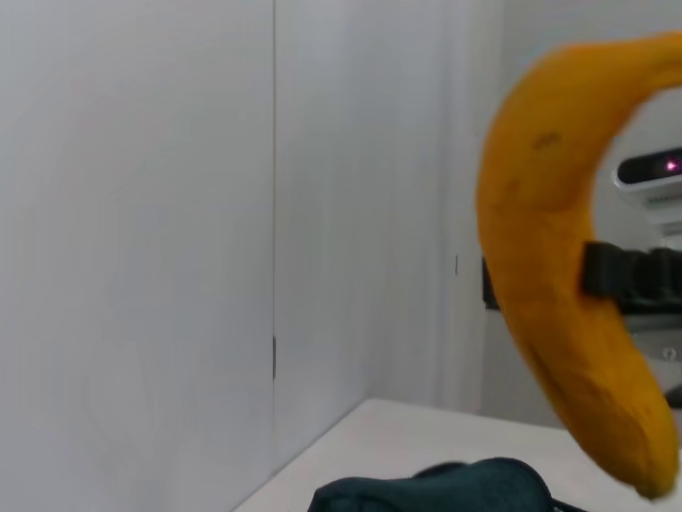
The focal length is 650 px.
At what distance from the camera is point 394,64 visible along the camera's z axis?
2.759ft

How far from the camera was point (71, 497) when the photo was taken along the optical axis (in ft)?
1.355

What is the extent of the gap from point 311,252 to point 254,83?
0.635 feet

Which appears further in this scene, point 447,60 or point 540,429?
point 447,60

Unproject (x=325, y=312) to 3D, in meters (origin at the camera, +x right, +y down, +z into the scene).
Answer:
(-0.009, 0.059, 0.723)

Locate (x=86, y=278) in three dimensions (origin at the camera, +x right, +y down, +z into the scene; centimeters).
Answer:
(-15.3, 1.2, 40.6)

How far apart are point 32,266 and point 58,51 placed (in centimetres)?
12.2

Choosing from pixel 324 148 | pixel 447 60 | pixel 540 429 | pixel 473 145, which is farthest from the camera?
pixel 473 145

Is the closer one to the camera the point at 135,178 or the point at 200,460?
the point at 135,178

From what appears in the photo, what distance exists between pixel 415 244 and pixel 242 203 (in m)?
0.478

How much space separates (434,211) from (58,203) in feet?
2.463

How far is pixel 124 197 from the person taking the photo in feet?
1.403

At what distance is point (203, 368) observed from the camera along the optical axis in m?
0.525

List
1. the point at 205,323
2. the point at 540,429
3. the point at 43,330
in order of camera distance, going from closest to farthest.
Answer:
the point at 43,330
the point at 205,323
the point at 540,429

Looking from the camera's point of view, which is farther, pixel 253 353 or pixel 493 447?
pixel 493 447

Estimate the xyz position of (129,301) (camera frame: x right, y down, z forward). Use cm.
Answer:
(-13.8, 2.9, 44.1)

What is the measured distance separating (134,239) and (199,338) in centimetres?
11.1

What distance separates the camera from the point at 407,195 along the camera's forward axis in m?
0.934

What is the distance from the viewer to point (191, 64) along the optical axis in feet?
1.561

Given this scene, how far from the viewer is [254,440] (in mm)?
611

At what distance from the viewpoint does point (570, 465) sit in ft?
2.427

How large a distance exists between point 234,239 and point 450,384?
815 millimetres

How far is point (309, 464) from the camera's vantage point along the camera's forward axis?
0.705 m
